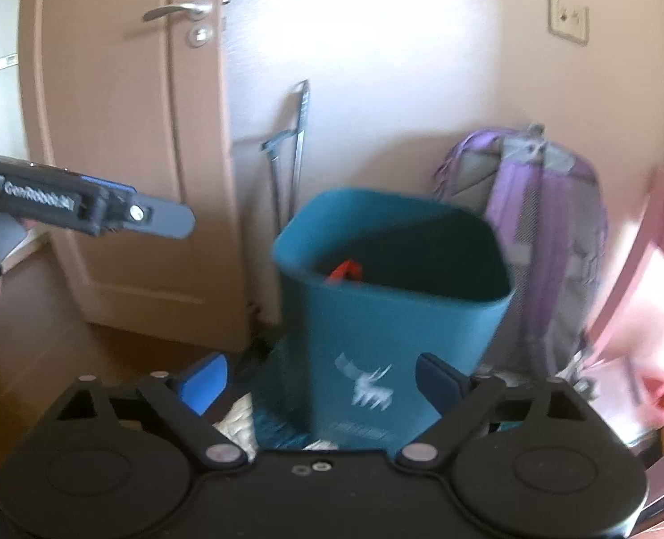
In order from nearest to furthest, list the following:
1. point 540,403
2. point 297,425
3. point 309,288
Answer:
1. point 540,403
2. point 309,288
3. point 297,425

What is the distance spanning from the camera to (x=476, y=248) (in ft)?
1.15

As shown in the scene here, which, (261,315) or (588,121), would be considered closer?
(588,121)

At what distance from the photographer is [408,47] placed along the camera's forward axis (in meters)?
0.53

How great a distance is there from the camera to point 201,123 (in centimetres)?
64.5

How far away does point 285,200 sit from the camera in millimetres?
739

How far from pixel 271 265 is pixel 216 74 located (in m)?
0.53

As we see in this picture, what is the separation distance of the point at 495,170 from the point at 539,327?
0.27m

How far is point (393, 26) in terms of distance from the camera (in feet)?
1.68

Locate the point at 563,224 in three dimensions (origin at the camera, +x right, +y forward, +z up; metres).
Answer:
(0.362, 0.422, 0.074)

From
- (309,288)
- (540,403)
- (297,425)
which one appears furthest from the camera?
(297,425)

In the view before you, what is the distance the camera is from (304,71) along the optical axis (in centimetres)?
62.3

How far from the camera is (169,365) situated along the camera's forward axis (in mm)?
982

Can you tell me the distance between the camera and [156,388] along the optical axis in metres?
0.08

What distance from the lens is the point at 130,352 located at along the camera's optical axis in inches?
39.88

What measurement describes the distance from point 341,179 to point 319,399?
1.673 ft

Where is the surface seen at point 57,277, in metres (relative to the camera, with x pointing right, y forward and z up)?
(-1.515, 1.358, -0.030)

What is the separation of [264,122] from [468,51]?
480 millimetres

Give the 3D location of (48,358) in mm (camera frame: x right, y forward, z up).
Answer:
(-1139, 924, -344)

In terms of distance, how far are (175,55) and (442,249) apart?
677mm

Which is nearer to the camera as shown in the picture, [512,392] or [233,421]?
[512,392]

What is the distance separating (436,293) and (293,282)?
255 mm
